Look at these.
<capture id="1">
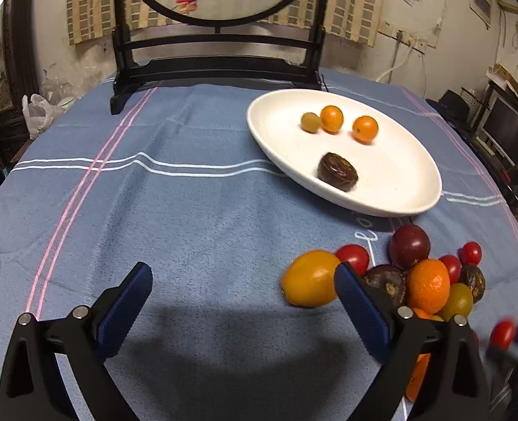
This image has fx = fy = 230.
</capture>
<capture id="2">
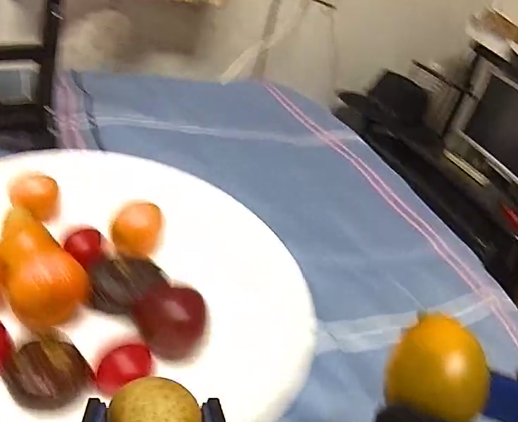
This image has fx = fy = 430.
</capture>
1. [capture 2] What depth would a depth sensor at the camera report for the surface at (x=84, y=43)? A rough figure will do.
Roughly 38 inches from the viewpoint.
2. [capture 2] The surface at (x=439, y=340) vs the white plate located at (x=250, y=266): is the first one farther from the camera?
no
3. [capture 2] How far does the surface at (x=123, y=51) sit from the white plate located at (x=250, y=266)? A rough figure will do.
roughly 36 inches
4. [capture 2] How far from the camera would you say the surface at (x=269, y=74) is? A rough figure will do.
That's 49 inches.
